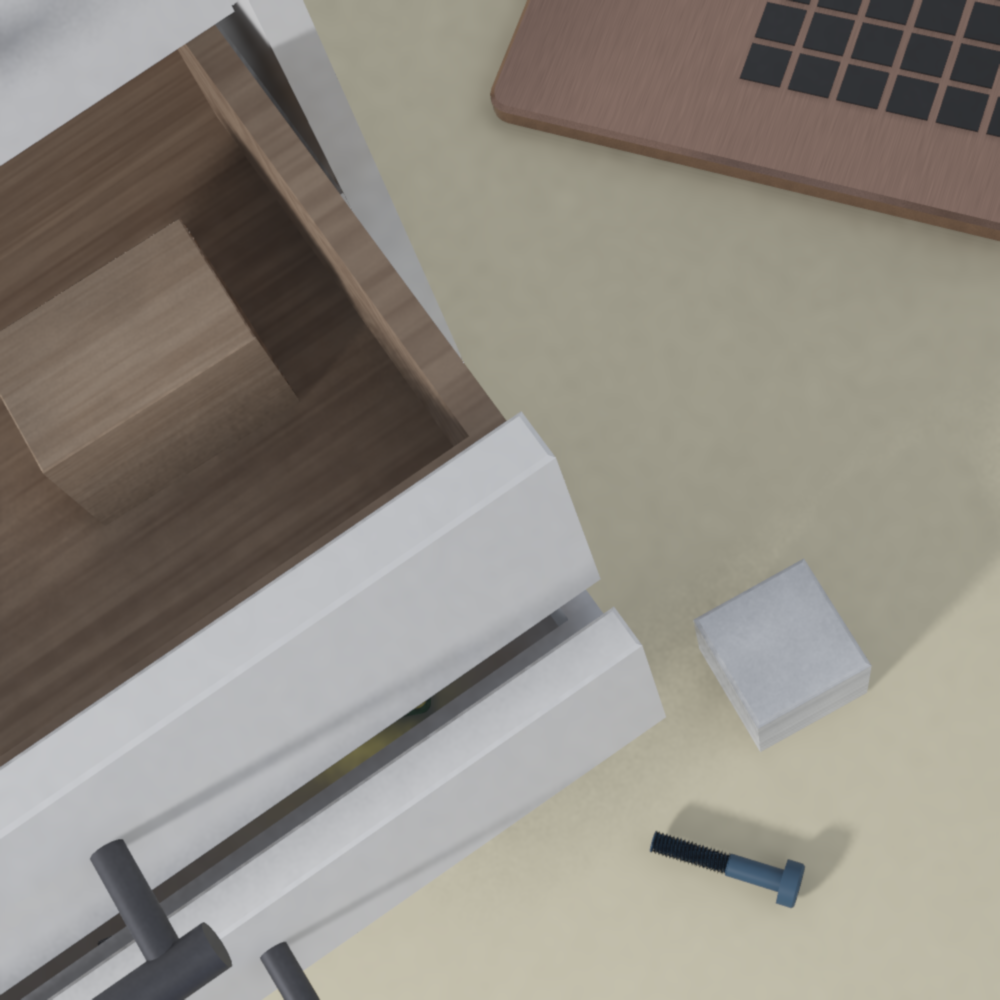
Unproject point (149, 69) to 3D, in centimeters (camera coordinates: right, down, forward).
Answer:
(-8.8, -10.8, 43.9)

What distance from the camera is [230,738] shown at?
1.162ft

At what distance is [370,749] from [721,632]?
132mm

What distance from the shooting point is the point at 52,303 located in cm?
41.2

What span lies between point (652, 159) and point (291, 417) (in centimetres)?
29.1

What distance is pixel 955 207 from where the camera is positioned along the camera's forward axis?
641 mm

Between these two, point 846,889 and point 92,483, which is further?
point 846,889

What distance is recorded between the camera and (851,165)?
65.3 centimetres

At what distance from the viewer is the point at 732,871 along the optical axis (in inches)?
22.72

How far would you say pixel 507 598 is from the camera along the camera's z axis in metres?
0.38

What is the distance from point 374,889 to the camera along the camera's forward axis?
0.46 metres

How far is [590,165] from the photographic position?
2.245 feet

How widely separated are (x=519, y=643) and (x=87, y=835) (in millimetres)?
183

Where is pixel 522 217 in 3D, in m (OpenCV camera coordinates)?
(0.009, -0.110, 0.681)

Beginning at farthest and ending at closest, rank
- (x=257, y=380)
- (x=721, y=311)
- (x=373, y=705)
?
(x=721, y=311) → (x=257, y=380) → (x=373, y=705)

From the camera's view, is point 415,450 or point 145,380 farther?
point 415,450

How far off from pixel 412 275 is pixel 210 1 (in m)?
0.17
